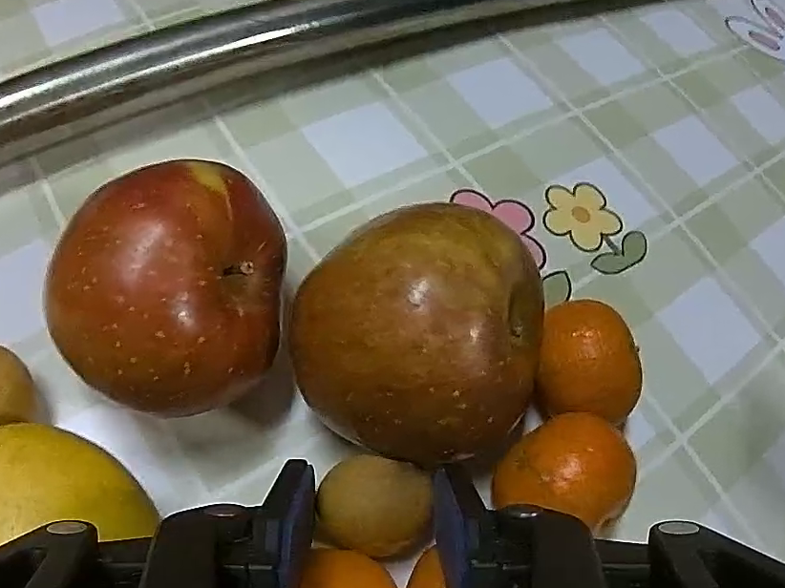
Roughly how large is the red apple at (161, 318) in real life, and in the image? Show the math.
True size: about 5.8 cm
Endpoints: (153, 413), (175, 161)
Size in the image = sqrt((175 - 153)^2 + (413 - 161)^2) = 253 px
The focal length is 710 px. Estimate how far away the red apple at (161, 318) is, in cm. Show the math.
Depth = focal length * true size / size in the image = 710 * 5.8 / 253 = 16.3 cm
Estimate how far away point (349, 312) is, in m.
0.155
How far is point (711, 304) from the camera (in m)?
0.236
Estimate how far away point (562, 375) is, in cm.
18.0
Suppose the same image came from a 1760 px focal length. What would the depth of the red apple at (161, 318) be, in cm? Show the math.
Depth = focal length * true size / size in the image = 1760 * 5.8 / 253 = 40.3 cm
